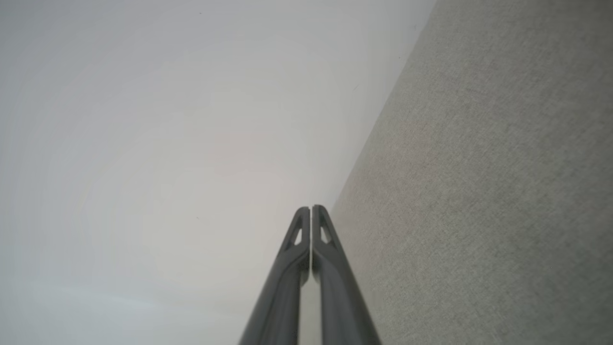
How far back from the lens is point x=532, y=323? Use mm. Leave out the unit.
129
How far from the camera would you say point x=485, y=106 is? Use mm. Leave out the unit.
188
Distance from camera: which is greater, point x=466, y=242 or point x=410, y=271?
point x=410, y=271
